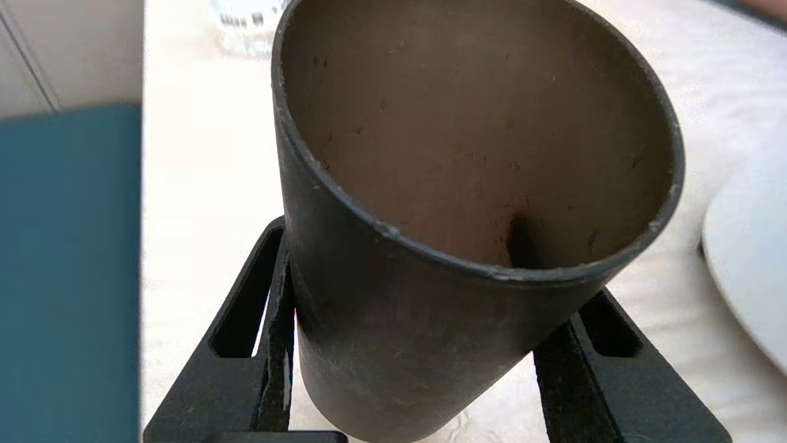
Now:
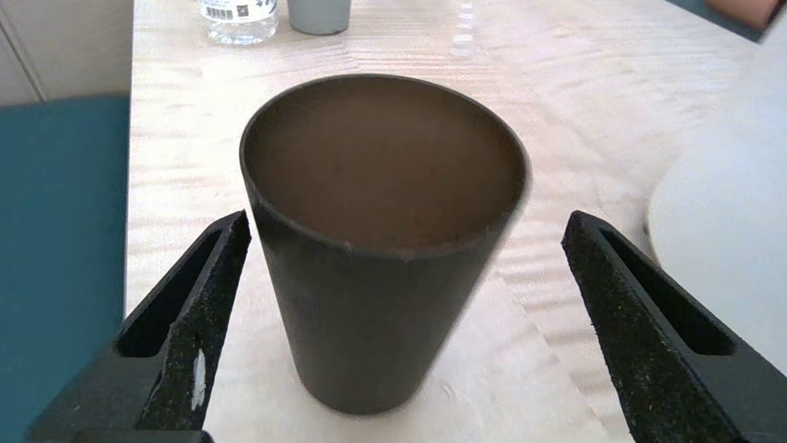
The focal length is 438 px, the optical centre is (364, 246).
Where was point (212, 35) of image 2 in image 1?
[225, 42]
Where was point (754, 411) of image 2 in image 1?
on the gripper
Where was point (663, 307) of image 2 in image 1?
on the gripper
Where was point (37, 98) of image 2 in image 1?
[48, 107]
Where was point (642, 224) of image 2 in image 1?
[697, 244]
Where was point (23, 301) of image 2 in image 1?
[35, 315]
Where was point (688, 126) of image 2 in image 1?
[733, 132]
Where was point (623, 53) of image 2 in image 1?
[656, 55]
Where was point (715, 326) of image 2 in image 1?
on the gripper
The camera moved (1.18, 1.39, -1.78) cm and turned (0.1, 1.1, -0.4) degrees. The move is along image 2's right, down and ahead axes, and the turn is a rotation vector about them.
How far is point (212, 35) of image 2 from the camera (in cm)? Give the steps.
In image 1: (225, 42)
Lens distortion: small
With the camera's turn undone = (225, 42) rotated by (-0.1, -1.1, 0.4) degrees = (217, 41)
Parallax in y = 41 - 35 = 6 px, too small to triangulate
Depth ≈ 41.7 cm
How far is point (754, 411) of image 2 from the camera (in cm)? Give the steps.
In image 1: it moves with the camera, so can't triangulate
Depth ≈ 6.5 cm
